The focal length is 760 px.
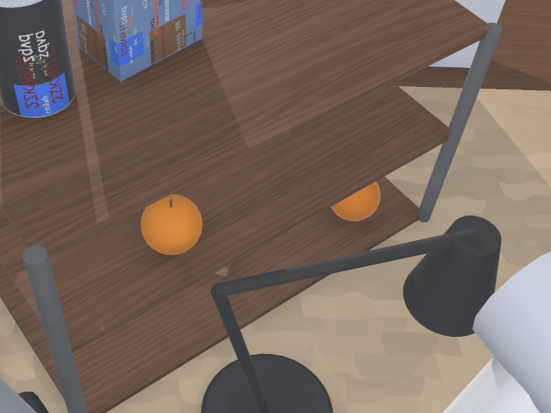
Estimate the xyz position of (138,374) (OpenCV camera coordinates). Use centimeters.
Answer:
(-15.1, 18.6, 83.8)

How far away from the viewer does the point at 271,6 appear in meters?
0.783

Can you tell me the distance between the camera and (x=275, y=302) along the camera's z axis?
912 millimetres

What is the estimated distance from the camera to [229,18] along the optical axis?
765 millimetres

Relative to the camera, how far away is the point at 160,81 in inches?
27.40

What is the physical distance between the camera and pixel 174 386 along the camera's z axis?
33.13 inches

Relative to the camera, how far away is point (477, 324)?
400 millimetres

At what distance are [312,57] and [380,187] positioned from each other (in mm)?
350

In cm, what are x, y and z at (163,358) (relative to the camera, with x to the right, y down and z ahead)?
(-12.6, 17.1, 85.2)

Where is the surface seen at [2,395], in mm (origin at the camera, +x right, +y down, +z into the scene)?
(-211, 146, 580)

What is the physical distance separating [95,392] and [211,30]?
40.5cm

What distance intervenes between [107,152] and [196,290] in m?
0.319

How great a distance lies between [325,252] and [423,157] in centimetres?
24.0

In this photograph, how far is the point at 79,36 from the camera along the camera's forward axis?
70.4cm

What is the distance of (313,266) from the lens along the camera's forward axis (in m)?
0.608

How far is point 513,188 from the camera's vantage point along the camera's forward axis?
3.539 feet
